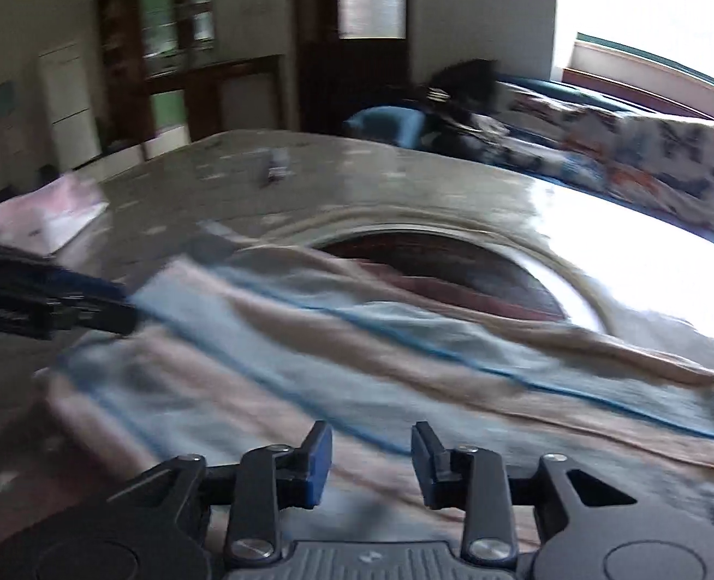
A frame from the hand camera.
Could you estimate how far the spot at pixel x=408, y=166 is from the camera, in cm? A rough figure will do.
50 cm
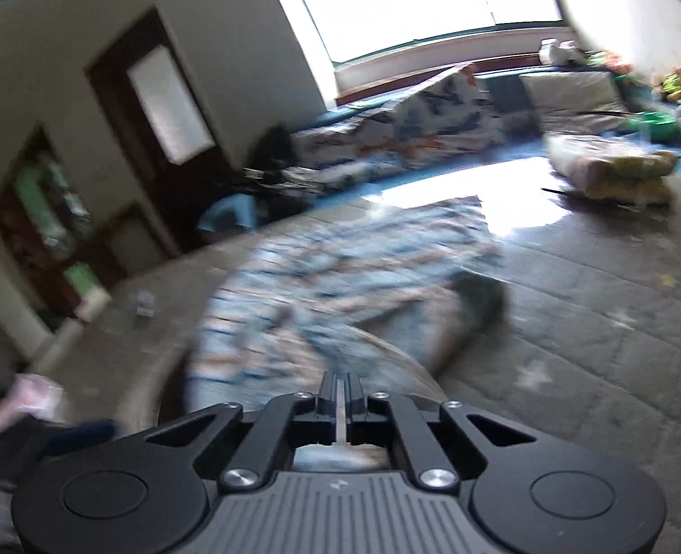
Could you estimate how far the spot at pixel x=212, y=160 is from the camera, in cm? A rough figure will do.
226 cm
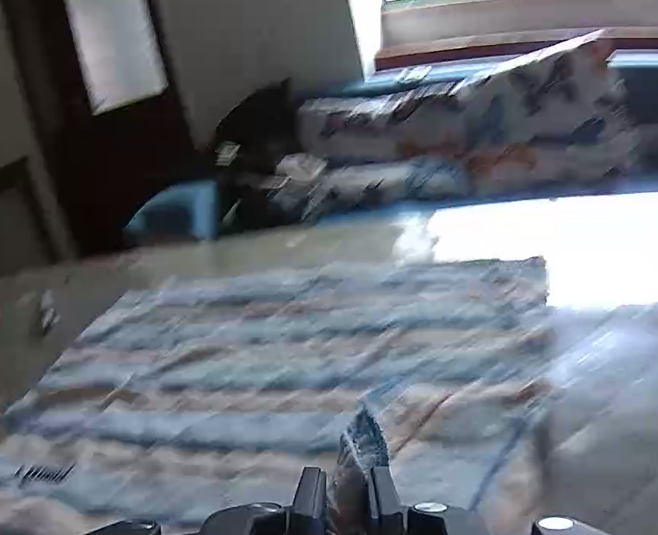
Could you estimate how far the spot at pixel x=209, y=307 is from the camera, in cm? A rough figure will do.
53 cm
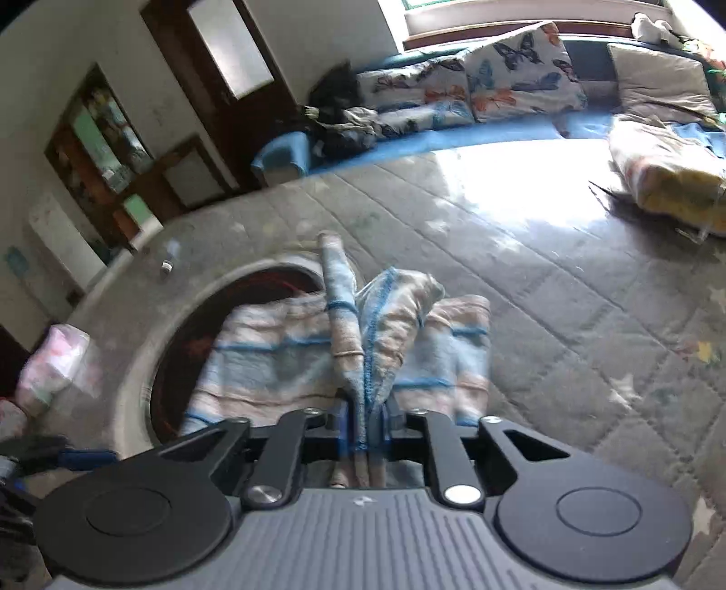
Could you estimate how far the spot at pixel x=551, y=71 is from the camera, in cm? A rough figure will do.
110 cm
